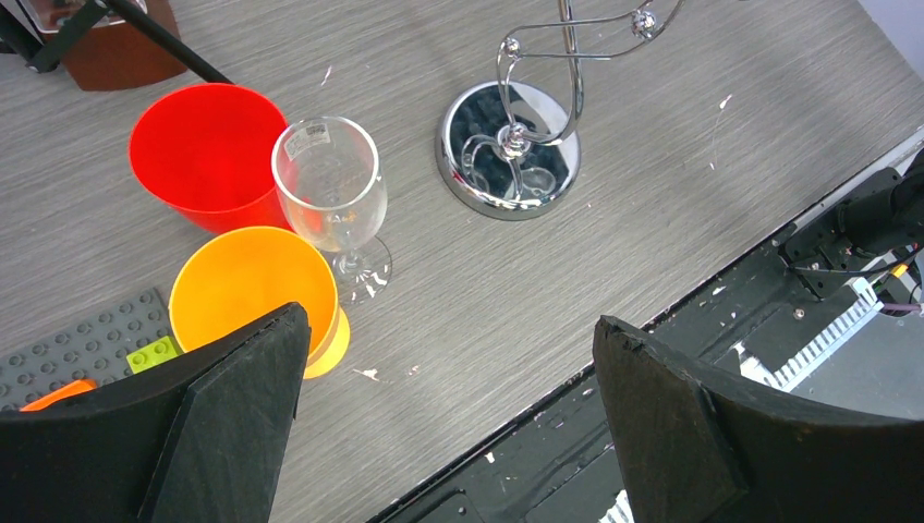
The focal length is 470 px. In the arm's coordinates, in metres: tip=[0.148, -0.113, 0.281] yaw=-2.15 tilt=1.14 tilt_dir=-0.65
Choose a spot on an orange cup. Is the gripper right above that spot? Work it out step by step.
Orange cup: at (258, 269)
Where the gripper would land: (406, 364)
Error right in the image ≈ -0.097 m
Error up in the image ≈ 0.049 m
Image right, in the arm's axes = (cos(yaw), sin(yaw)) = (cos(-2.15), sin(-2.15)) = (-0.547, -0.837)
Image up, in the arm's axes = (-sin(yaw), cos(yaw)) = (0.837, -0.547)
Move = error right × image right + error up × image up = -0.097 × (-0.547, -0.837) + 0.049 × (0.837, -0.547) = (0.094, 0.054) m
Goal = tip + move = (0.148, -0.113) + (0.094, 0.054) = (0.242, -0.059) m
Length of the move = √(0.094² + 0.054²) = 0.108 m
Lined up (within 0.02 m)? 0.108 ≥ 0.02, so no
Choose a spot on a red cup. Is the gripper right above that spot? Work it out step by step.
Red cup: at (206, 131)
Where the gripper would land: (406, 364)
Error right in the image ≈ -0.138 m
Error up in the image ≈ 0.136 m
Image right, in the arm's axes = (cos(yaw), sin(yaw)) = (cos(-2.15), sin(-2.15)) = (-0.547, -0.837)
Image up, in the arm's axes = (-sin(yaw), cos(yaw)) = (0.837, -0.547)
Move = error right × image right + error up × image up = -0.138 × (-0.547, -0.837) + 0.136 × (0.837, -0.547) = (0.189, 0.041) m
Goal = tip + move = (0.148, -0.113) + (0.189, 0.041) = (0.337, -0.072) m
Length of the move = √(0.189² + 0.041²) = 0.193 m
Lined up (within 0.02 m)? 0.193 ≥ 0.02, so no
